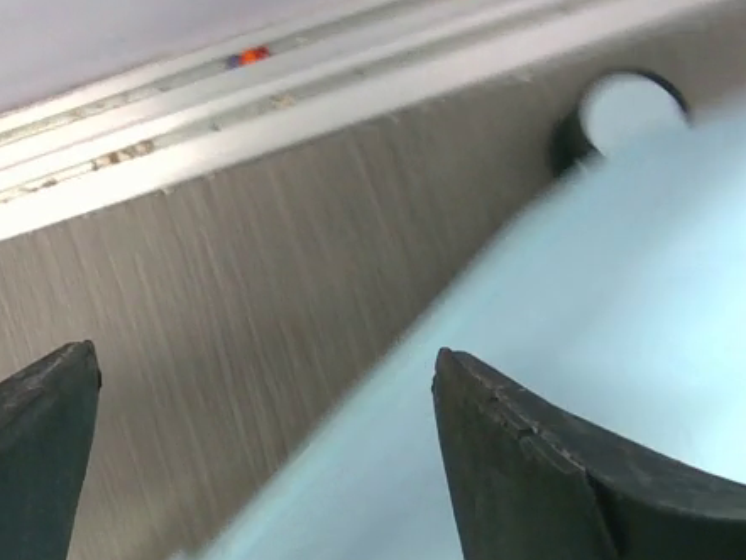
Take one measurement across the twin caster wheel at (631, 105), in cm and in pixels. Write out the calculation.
Real size ≈ 7.1 cm
Edges: (552, 135), (676, 89)
Size in the image = √((676 − 552)² + (135 − 89)²) = 132 px
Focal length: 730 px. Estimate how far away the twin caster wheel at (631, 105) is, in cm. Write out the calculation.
Distance from the camera = focal length × real size / size in the image = 730 × 7.1 / 132 = 39.3 cm
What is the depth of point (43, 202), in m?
0.40
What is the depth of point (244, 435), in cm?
38.5
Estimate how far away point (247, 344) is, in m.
0.39
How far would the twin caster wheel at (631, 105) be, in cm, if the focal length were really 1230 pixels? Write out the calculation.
Distance from the camera = focal length × real size / size in the image = 1230 × 7.1 / 132 = 66.2 cm
